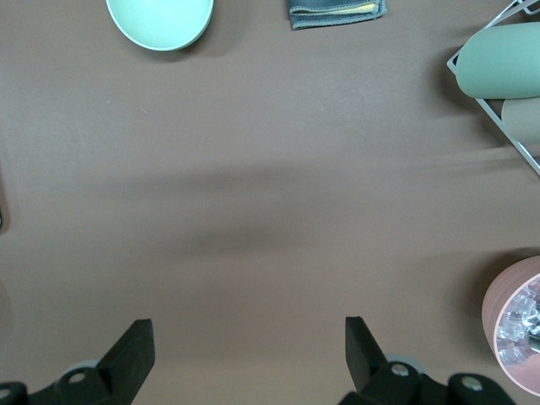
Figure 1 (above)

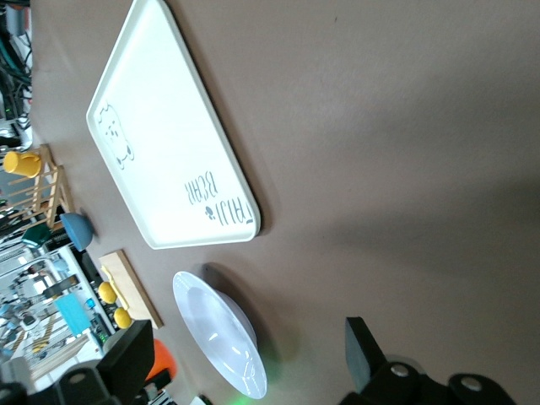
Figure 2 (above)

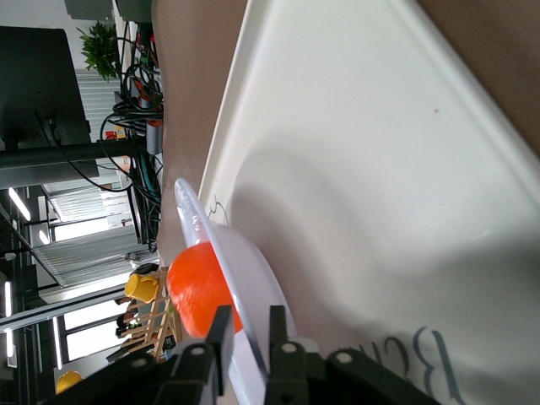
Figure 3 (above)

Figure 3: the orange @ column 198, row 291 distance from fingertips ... 0.059 m
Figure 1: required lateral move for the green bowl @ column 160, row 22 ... left
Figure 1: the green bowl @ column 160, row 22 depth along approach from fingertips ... 0.313 m
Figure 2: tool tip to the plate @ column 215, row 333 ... 0.435 m
